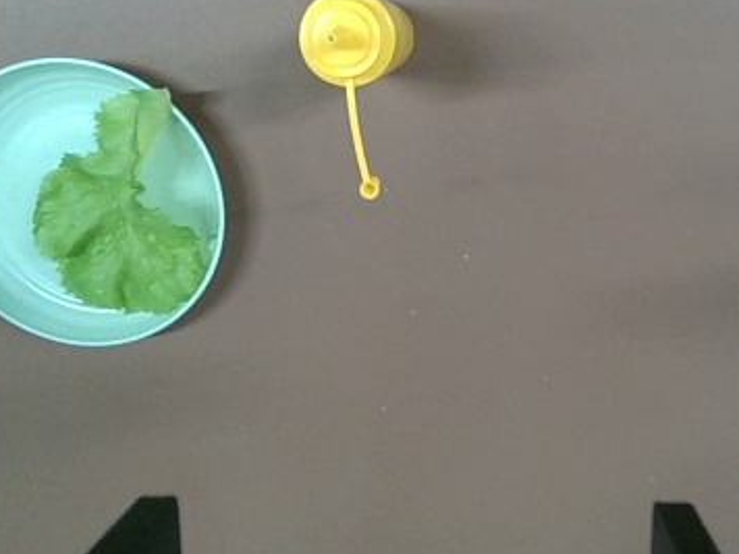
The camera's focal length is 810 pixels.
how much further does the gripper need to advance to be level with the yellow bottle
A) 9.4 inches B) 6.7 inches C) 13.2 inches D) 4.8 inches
A

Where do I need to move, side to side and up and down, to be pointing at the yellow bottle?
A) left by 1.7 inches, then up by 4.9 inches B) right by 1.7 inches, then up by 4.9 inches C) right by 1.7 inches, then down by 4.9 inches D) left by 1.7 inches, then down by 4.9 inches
A

